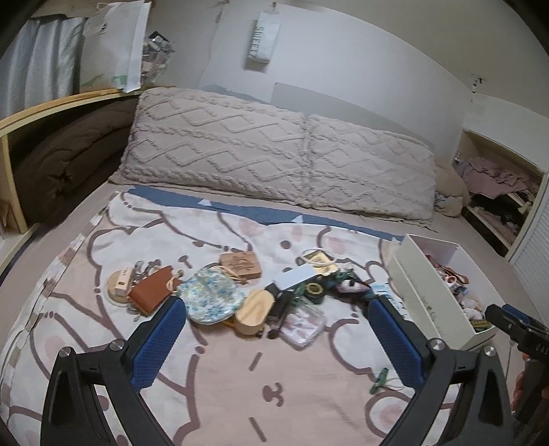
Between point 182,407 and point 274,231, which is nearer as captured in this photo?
point 182,407

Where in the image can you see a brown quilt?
[68,162]

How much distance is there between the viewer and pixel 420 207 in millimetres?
823

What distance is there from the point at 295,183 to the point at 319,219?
0.200 meters

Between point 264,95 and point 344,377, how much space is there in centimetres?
122.7

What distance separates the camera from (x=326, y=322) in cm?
33.0

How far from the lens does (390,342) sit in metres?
0.077

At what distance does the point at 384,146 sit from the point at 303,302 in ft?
2.519

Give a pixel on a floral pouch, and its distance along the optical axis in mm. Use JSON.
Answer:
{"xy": [210, 295], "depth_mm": 323}

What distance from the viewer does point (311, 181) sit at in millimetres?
780

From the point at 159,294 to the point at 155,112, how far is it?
616 millimetres

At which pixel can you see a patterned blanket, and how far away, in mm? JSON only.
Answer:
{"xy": [213, 401], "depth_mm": 195}

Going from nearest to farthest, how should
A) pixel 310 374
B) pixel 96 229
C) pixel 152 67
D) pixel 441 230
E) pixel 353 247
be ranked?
pixel 310 374, pixel 96 229, pixel 353 247, pixel 152 67, pixel 441 230

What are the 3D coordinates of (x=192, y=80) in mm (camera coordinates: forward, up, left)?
(969, 801, 452)

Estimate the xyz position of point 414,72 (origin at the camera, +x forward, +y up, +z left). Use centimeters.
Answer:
(91.3, 96.9, -87.1)

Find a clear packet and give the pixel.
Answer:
(302, 324)

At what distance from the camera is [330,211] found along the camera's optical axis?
0.749 m

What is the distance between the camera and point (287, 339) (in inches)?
11.96

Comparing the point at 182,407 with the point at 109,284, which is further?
the point at 109,284

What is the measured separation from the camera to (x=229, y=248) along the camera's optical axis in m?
0.456

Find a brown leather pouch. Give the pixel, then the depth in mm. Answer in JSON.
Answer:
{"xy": [151, 290], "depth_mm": 290}

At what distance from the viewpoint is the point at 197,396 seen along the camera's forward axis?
19.5cm
